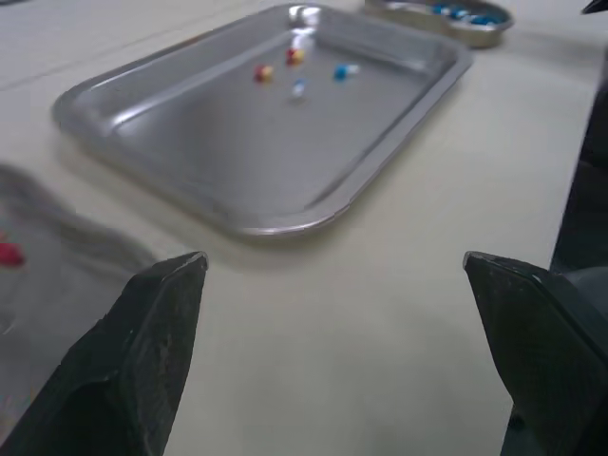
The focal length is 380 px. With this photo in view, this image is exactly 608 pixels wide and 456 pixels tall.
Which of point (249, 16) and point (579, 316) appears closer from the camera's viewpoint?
point (579, 316)

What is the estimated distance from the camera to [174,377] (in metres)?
0.075

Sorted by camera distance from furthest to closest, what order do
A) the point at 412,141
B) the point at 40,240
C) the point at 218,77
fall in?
the point at 218,77 > the point at 412,141 > the point at 40,240

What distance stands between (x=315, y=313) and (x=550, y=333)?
0.109 meters

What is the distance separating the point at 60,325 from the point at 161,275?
0.110 metres

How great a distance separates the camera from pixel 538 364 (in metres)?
0.071

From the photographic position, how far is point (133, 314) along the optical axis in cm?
6.4

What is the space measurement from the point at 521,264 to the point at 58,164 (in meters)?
0.251

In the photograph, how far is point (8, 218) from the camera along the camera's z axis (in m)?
0.180

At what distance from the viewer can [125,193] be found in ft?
0.689

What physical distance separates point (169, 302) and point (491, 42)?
45.6 cm

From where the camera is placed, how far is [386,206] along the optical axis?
217 millimetres

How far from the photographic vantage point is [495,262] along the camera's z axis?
89 mm

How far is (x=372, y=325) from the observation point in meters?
0.162

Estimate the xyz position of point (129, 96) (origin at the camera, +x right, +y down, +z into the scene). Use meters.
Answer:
(-0.137, -0.103, 0.286)

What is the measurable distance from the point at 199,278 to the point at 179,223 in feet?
0.353

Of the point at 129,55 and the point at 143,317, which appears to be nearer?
the point at 143,317

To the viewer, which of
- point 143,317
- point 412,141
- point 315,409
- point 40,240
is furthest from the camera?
point 412,141

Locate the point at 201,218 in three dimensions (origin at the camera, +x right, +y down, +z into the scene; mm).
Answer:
(-55, -6, 196)

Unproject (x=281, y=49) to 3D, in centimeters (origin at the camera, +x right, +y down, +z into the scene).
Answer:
(-2.6, -18.3, 37.8)

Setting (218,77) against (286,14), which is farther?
(286,14)

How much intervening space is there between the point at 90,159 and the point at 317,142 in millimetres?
147

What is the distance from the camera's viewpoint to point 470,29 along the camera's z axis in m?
0.389
